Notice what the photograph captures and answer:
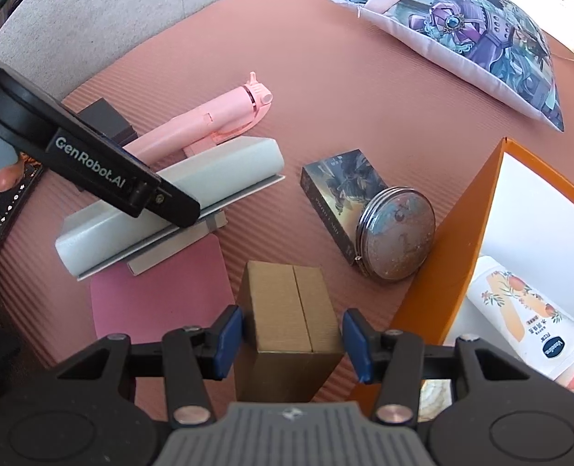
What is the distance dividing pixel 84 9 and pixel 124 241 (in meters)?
0.34

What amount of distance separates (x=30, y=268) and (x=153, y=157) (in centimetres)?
15.0

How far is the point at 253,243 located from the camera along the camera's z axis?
0.27 metres

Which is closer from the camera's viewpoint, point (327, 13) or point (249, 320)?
point (249, 320)

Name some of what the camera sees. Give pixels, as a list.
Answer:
- orange box [447,264]

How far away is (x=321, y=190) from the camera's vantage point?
266 mm

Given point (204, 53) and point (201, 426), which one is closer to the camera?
point (201, 426)

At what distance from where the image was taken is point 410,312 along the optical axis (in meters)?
0.20

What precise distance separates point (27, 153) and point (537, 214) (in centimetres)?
29.1

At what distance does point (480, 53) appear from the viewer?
1.093 feet

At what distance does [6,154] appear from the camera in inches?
4.98

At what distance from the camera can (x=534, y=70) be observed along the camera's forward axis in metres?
0.31

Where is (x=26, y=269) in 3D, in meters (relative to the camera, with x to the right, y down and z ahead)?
(-0.228, 0.032, 0.237)

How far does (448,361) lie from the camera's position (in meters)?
0.09

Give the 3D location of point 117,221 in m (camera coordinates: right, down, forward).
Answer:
(-0.095, -0.006, 0.177)

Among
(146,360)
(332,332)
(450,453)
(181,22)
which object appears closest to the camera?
(450,453)

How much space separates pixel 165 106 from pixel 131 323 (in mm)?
240

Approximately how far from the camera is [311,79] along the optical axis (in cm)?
37.6
